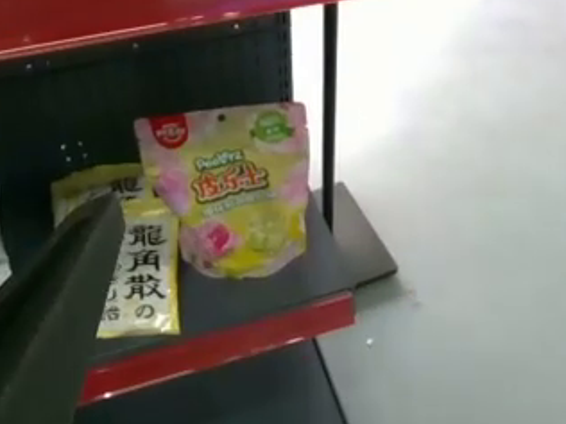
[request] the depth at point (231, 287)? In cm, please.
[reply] 68.3 cm
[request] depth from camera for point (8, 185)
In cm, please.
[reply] 78.9 cm
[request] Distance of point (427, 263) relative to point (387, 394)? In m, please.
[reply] 0.323 m
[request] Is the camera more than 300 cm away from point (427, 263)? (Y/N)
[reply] N
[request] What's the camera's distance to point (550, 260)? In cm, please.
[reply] 129.5 cm
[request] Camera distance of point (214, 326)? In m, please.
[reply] 0.653 m
